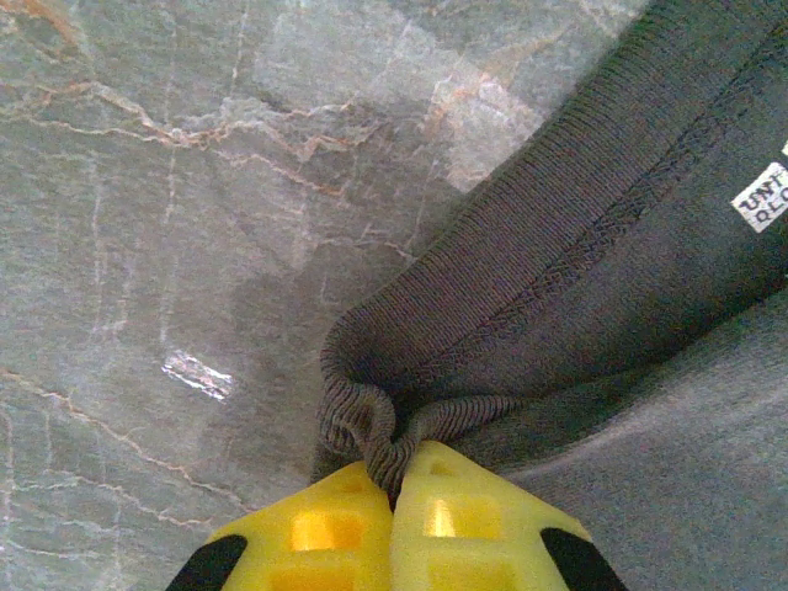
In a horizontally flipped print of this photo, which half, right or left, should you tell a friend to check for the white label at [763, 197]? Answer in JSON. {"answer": "left"}
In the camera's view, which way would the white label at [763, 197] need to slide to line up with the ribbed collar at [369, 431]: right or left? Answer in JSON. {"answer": "left"}
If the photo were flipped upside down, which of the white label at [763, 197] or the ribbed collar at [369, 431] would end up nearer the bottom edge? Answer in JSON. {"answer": "the white label"}
